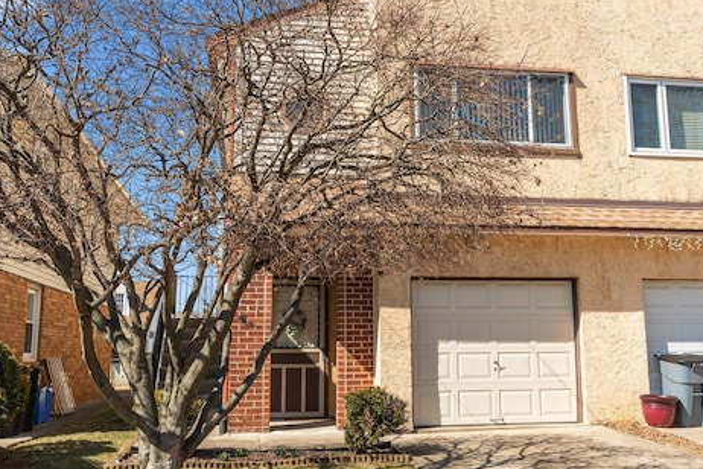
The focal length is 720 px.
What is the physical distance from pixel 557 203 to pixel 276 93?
617 cm

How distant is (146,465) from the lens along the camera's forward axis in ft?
20.3

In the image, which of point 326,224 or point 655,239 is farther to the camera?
point 655,239

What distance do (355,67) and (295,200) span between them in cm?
156

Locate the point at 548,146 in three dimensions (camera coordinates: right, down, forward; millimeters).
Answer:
(3147, -1398, 11313)

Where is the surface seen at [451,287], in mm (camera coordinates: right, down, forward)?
(1542, 808, 11071)

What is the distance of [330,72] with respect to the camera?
630 centimetres

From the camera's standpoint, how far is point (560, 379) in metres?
11.1

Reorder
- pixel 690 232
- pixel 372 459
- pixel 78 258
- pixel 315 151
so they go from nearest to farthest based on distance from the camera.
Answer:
pixel 78 258
pixel 315 151
pixel 372 459
pixel 690 232

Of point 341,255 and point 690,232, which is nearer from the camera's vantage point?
point 341,255

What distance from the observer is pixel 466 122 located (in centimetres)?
645

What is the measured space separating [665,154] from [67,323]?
13.2m

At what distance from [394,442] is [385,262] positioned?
4.29 meters

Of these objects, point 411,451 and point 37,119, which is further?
point 411,451

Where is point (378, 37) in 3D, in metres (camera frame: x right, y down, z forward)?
(0.24, -1.78, 6.44)

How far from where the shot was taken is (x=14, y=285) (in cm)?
1300

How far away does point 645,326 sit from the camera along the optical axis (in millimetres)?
11256

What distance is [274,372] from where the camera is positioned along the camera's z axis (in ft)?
40.3

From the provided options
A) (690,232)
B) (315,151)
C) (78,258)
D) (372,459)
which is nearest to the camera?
(78,258)

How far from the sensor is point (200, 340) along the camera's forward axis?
21.4 feet

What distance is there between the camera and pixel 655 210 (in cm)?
1119

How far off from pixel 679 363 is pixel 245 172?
7.94m

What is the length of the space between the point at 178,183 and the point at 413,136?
87.0 inches
